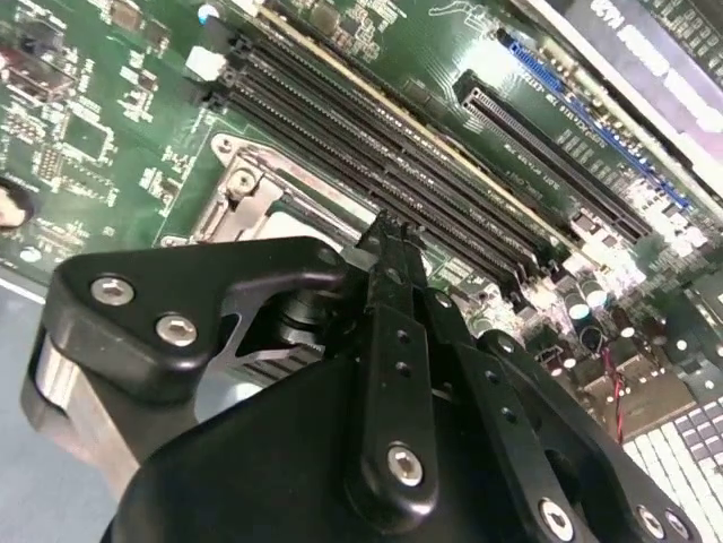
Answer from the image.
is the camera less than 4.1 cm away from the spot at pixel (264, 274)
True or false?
false
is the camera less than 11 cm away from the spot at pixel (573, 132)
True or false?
false
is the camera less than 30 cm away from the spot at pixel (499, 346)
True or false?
true
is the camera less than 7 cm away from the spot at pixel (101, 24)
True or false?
false
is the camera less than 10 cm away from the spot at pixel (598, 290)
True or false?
false
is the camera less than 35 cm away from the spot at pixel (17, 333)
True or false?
true
